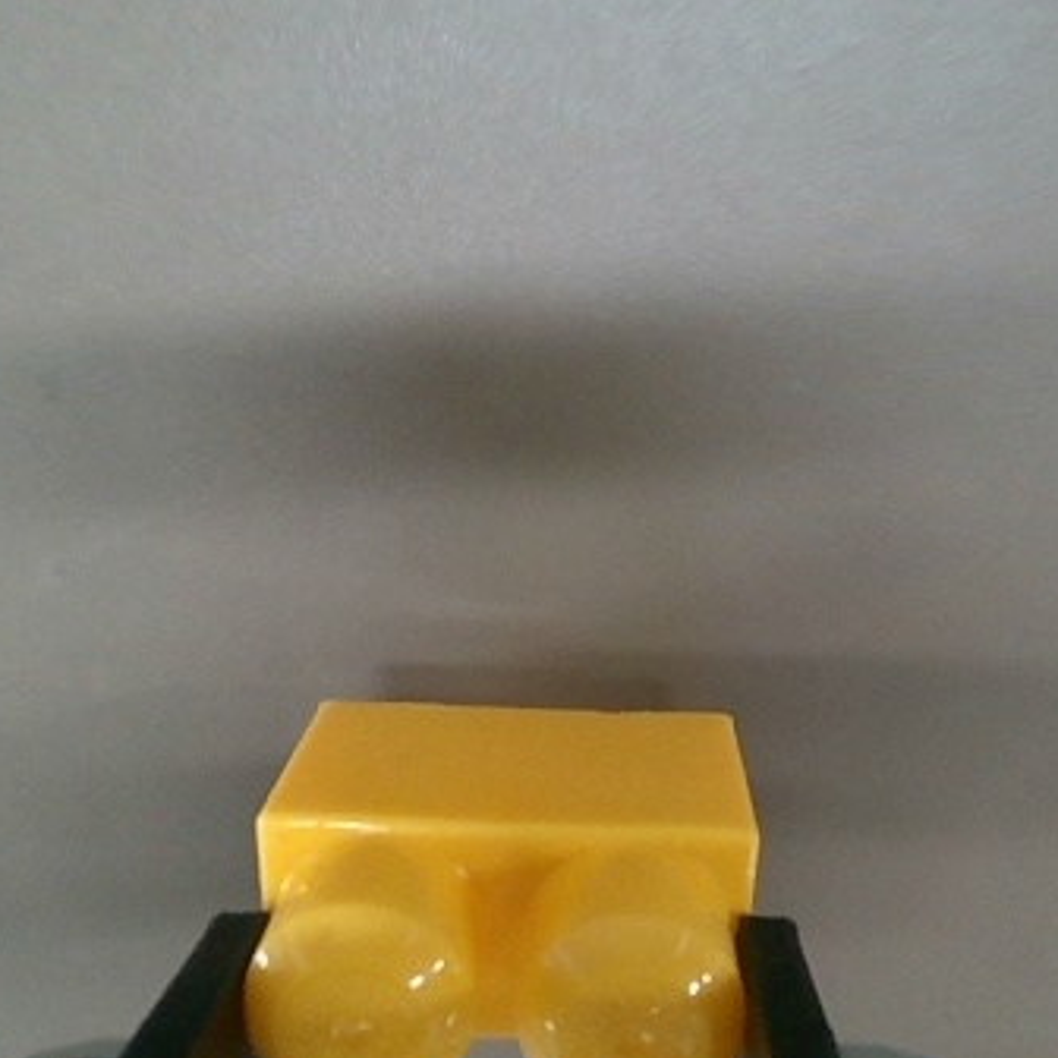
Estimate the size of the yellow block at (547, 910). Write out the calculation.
Physical span: about 5.7 cm
Edges: (265, 901), (734, 916)
Span in the image = sqrt((734 - 265)^2 + (916 - 901)^2) = 469 px
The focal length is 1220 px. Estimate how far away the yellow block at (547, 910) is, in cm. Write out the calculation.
Distance = focal length * physical span / span in the image = 1220 * 5.7 / 469 = 14.8 cm
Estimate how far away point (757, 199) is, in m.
0.189
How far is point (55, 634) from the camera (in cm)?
20.7
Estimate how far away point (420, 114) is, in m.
0.185
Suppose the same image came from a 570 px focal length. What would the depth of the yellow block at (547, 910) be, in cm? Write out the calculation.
Distance = focal length * physical span / span in the image = 570 * 5.7 / 469 = 6.9 cm
